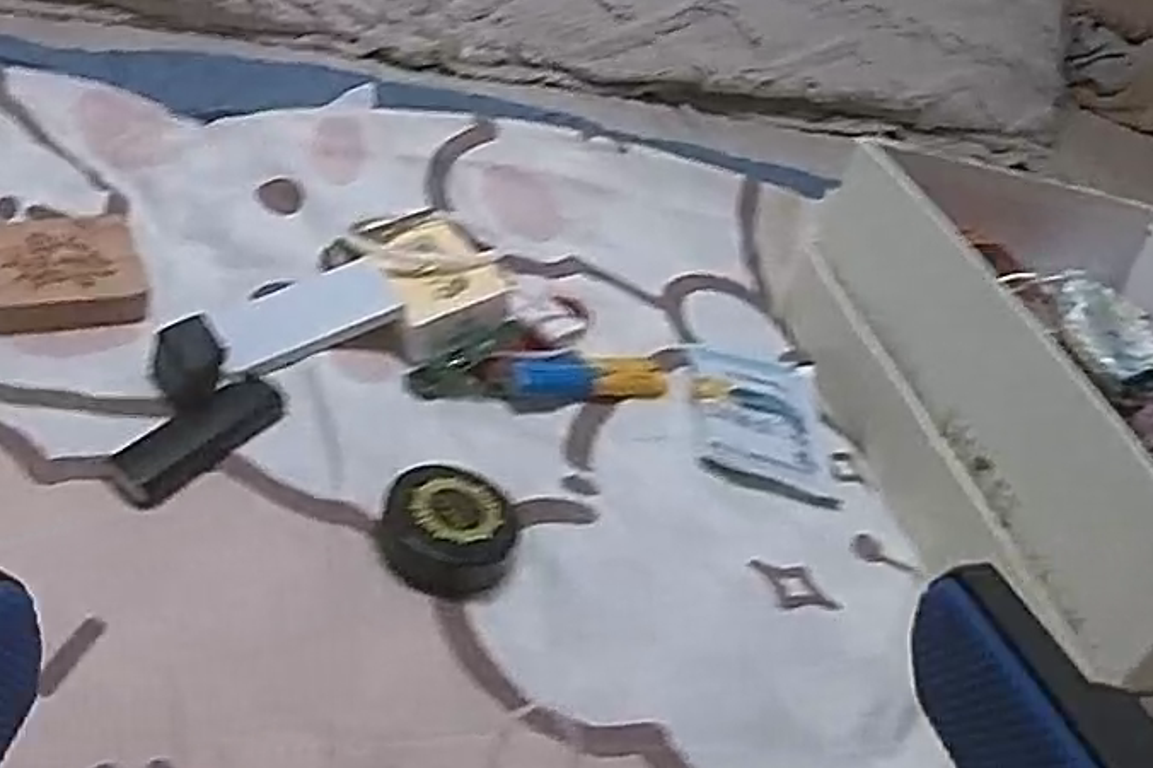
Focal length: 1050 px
Q1. Getting the white box at (971, 401) to the black round tin at (454, 523) means moving it which way on screen, right or left?
A1. left

Q2. Does the black round tin at (454, 523) have a width larger than 2 cm? True or false?
A2. true

Q3. in the image, relative to the white box at (971, 401), is the wooden block at (62, 272) left or right?
A3. left

Q4. Which way across the photo must the black clip be dragged so that it reaches the black round tin at (454, 523)? Answer right or left.
A4. right

Q5. In the image, is the black round tin at (454, 523) up or down from the wooden block at (62, 272)?
A5. down

